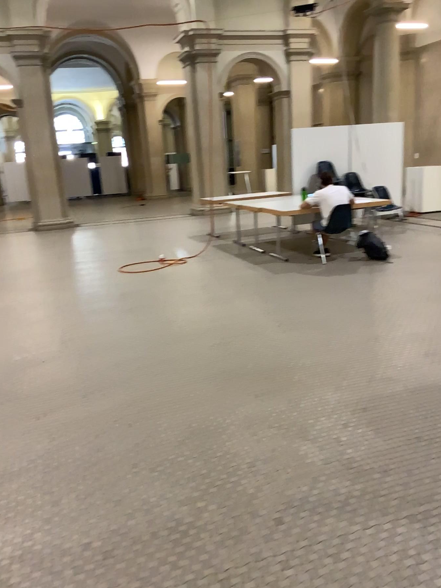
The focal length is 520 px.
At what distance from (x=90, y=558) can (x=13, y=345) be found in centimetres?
292

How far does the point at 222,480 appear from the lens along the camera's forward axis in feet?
8.31

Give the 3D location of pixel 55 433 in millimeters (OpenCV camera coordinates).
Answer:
(-975, 828, 3097)

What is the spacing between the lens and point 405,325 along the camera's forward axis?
4.46m

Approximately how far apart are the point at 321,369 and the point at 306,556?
5.99ft

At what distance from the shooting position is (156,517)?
2.31 meters

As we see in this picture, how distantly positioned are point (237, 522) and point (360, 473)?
669 millimetres

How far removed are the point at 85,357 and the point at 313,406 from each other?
1.98m

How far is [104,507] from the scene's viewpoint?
2.40 metres

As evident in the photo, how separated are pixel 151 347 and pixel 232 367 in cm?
84

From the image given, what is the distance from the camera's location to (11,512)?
7.91 ft

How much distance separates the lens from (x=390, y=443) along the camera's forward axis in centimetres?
275

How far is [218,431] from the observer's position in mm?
2991

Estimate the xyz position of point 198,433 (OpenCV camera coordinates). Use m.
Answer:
(-0.13, 0.79, 2.98)

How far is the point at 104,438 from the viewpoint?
3003 millimetres

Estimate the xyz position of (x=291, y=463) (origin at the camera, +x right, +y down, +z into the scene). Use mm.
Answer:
(358, 850, 2638)

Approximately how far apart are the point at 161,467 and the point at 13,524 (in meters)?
0.72

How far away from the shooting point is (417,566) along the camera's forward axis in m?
1.95
